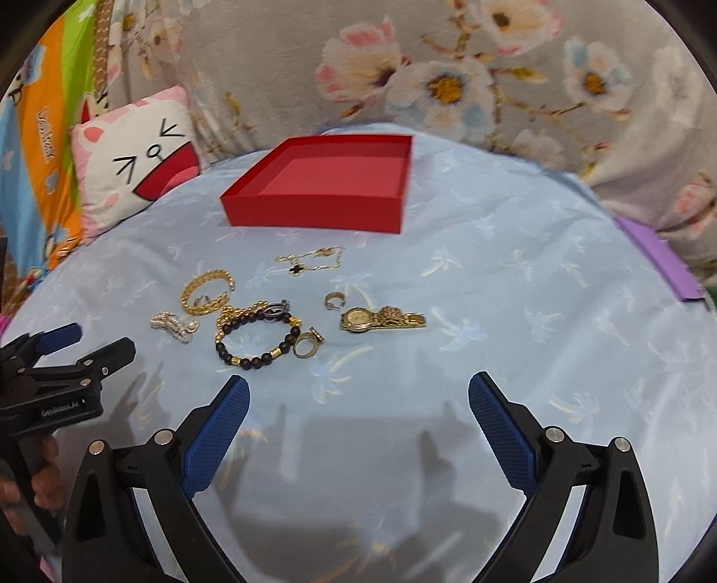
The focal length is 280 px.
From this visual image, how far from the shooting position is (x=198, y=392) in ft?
0.550

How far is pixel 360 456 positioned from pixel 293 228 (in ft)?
0.906

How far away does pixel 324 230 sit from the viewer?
32.4 cm

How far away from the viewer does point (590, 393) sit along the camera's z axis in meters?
0.149

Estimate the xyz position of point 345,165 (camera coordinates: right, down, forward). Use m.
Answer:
(-0.027, -0.243, 0.453)

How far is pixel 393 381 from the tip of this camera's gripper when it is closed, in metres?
0.053

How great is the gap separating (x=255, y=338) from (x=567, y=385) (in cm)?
24.5

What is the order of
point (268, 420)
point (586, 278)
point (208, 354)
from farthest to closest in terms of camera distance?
point (586, 278)
point (208, 354)
point (268, 420)

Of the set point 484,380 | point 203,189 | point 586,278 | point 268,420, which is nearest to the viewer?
point 484,380

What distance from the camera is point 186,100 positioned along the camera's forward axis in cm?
49.9

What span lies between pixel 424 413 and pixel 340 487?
2.65 inches

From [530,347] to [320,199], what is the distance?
25.7 cm

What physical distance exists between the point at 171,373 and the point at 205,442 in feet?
0.487

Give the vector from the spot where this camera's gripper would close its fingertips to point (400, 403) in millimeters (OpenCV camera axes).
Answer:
(24, 27, 34)

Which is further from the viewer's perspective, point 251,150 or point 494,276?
point 251,150

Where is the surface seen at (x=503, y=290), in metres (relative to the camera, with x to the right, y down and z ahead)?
(0.133, -0.010, 0.235)

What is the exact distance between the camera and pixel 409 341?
0.199m

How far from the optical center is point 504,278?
0.812 ft

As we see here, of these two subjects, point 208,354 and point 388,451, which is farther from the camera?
point 208,354

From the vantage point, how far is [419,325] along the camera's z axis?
20.9 centimetres

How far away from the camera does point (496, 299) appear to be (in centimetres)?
22.7

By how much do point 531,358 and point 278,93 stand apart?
0.651 metres

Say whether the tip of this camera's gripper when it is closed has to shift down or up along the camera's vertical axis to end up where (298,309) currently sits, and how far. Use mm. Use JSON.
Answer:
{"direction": "up", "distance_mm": 30}

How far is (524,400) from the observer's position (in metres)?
0.155

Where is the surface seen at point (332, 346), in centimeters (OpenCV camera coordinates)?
(-2.0, 3.3, 19.8)

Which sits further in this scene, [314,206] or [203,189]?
[203,189]

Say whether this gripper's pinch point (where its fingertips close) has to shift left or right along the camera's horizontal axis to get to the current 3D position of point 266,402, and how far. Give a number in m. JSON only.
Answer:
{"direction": "left", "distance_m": 0.062}
